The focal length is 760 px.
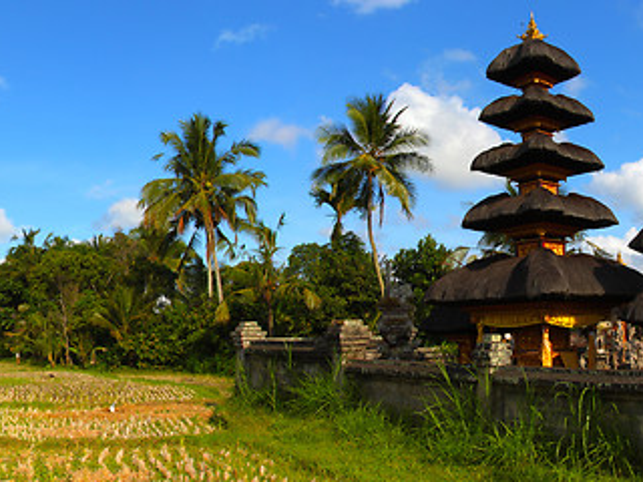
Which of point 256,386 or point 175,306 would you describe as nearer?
point 256,386

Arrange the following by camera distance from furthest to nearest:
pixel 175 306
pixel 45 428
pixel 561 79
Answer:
pixel 175 306
pixel 561 79
pixel 45 428

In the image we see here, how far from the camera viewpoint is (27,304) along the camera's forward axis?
47.3 m

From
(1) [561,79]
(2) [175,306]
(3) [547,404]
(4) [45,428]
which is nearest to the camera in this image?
(3) [547,404]

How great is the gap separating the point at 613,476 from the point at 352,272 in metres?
22.8

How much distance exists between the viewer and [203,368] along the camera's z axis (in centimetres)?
3092

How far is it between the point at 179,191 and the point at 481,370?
74.0 ft

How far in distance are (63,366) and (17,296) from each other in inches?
553

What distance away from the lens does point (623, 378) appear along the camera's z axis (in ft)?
30.4

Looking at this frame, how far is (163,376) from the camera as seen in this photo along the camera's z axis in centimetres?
2980

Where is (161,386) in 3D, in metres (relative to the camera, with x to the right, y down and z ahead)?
(-5.30, 4.83, 24.84)

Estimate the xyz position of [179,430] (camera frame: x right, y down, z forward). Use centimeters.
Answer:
(-278, 371, 1468)

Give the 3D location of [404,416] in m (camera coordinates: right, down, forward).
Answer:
(1.35, 2.87, 12.40)

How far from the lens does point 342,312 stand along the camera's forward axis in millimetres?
30082

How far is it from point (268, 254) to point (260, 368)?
37.2 feet

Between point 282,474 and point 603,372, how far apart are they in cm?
437

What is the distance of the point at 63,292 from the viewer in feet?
133

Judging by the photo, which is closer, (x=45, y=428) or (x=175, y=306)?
(x=45, y=428)

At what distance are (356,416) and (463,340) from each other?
222 inches

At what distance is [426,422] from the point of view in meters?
11.3

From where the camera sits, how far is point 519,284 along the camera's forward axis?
14.6m

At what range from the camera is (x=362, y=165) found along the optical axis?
2824 cm
